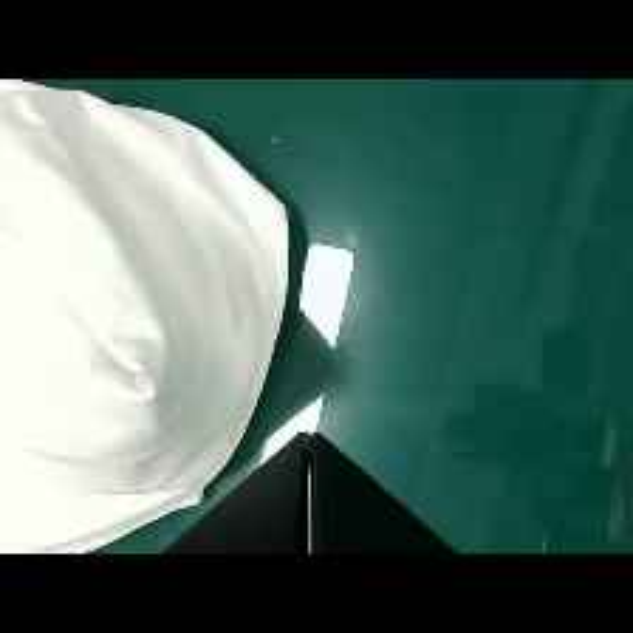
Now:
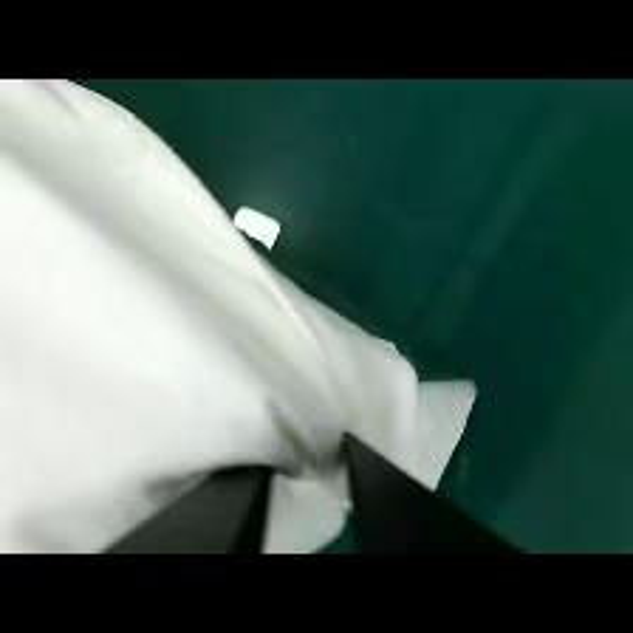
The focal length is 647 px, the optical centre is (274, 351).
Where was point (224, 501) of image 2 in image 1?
on the gripper
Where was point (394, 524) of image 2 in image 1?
on the gripper
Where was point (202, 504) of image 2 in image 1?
on the gripper
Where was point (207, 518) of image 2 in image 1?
on the gripper
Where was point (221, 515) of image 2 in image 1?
on the gripper
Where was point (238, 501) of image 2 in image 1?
on the gripper
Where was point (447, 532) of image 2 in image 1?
on the gripper
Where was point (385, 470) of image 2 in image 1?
on the gripper
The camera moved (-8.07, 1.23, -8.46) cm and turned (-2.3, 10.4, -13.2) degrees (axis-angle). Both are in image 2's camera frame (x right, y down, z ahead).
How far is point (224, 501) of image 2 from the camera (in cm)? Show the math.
Same point in image 1: it moves with the camera, so can't triangulate
Estimated depth ~ 12.3 cm
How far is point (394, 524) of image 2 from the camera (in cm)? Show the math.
Same point in image 1: it moves with the camera, so can't triangulate
Estimated depth ~ 12.1 cm
